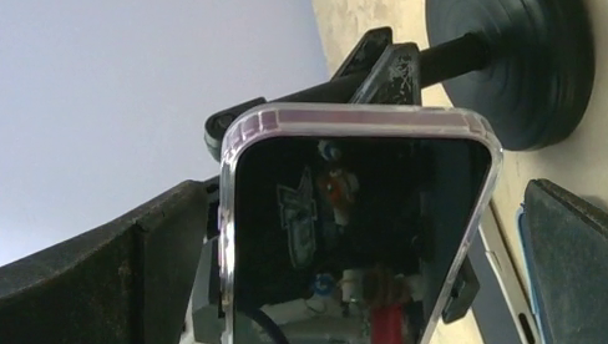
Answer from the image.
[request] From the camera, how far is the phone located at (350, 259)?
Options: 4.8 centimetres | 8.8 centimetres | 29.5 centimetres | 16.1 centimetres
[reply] 16.1 centimetres
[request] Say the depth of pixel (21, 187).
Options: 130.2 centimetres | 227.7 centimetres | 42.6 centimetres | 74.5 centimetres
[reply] 74.5 centimetres
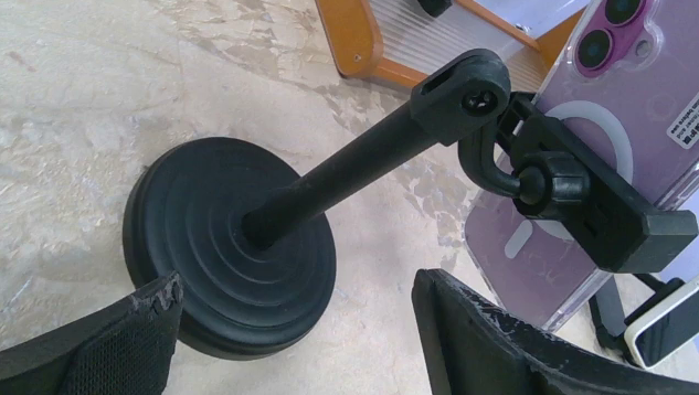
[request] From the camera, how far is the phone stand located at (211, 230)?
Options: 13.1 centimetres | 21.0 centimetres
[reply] 21.0 centimetres
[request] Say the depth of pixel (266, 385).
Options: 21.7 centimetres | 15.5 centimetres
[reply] 21.7 centimetres
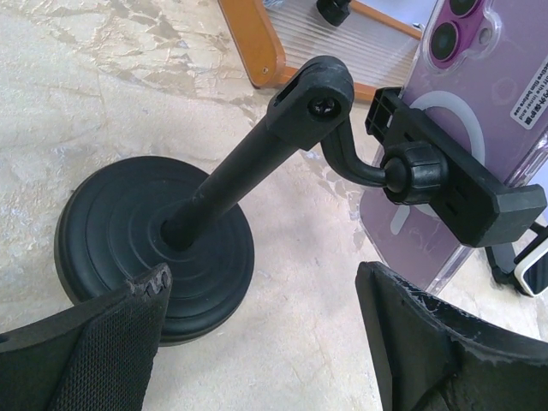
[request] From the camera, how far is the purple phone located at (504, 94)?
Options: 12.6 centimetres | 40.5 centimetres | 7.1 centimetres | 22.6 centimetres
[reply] 12.6 centimetres
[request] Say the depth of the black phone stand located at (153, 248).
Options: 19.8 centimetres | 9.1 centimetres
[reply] 19.8 centimetres
